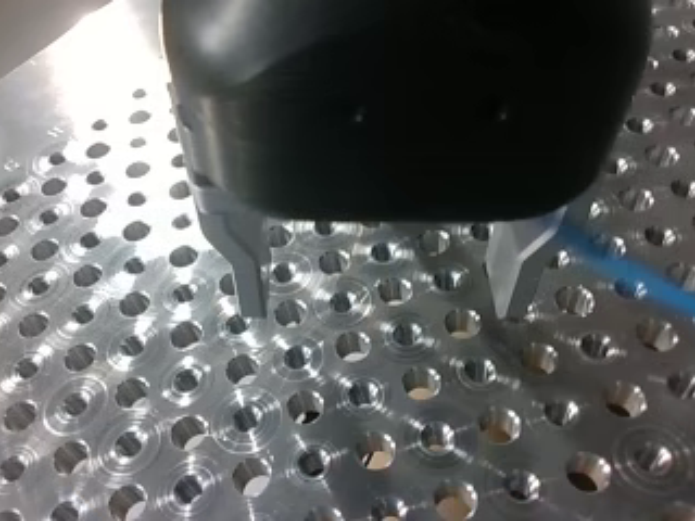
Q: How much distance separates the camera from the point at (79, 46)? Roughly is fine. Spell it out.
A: Two hundred seventy-two millimetres
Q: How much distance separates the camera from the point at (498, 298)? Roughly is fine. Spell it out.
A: One hundred sixty-six millimetres
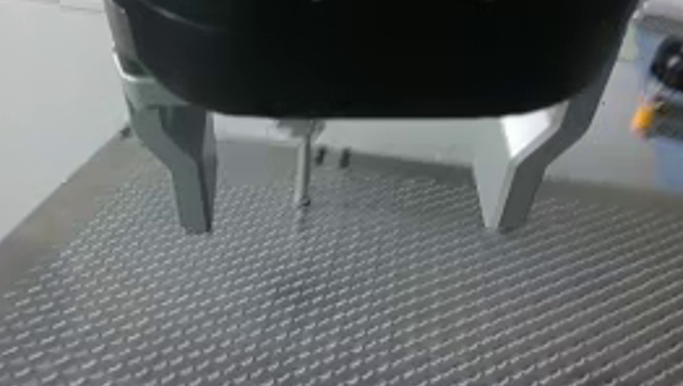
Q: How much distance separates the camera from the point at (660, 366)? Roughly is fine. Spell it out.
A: Six hundred thirty-eight millimetres
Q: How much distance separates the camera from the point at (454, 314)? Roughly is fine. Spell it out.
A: Six hundred seventy-five millimetres
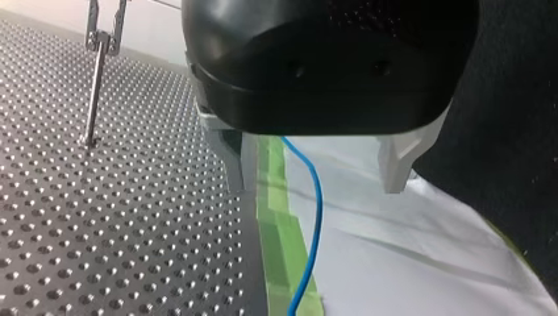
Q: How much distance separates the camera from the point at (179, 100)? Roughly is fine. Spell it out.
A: Six hundred forty-eight millimetres
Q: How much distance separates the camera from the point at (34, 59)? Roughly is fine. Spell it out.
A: Five hundred eighty-five millimetres
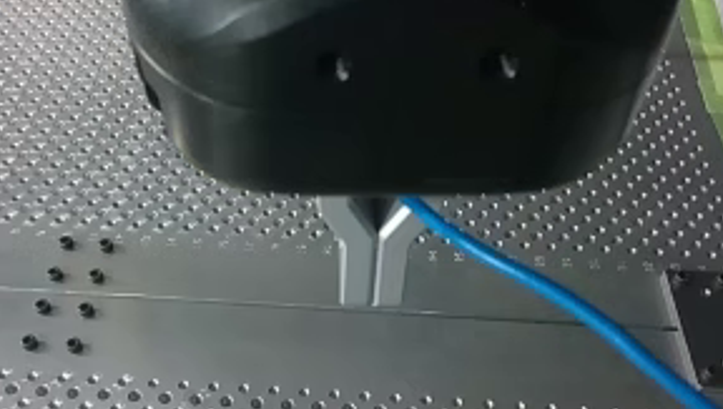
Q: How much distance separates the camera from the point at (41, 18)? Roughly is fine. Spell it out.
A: Seven hundred sixty-five millimetres
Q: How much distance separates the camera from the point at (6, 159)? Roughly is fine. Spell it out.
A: Six hundred twenty-four millimetres
